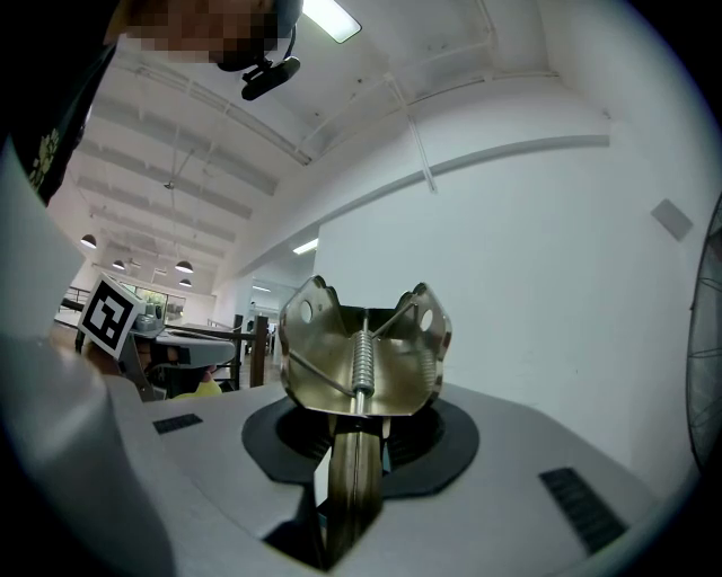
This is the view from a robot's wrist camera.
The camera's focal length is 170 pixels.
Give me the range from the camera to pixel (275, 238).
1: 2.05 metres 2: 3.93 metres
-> 1
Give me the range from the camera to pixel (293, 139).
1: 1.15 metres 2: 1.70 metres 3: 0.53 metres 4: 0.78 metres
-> 2
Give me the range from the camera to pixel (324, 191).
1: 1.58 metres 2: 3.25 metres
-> 1
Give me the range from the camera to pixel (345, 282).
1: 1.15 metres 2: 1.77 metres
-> 1
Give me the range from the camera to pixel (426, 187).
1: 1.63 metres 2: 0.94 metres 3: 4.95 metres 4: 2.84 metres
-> 2
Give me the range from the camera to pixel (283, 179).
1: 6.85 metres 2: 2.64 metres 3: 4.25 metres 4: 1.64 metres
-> 2
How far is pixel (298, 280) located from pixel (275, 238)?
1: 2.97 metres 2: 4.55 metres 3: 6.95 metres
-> 1
